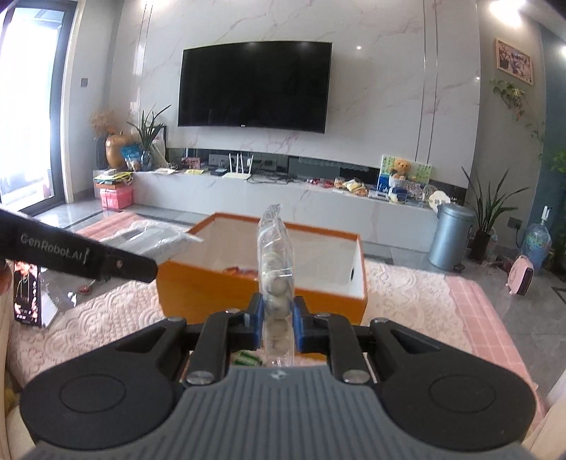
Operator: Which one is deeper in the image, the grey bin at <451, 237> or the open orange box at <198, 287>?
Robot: The more distant is the grey bin.
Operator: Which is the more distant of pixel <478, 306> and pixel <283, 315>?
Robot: Pixel <478, 306>, it's more distant.
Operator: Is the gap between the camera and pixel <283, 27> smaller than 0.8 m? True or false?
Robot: false
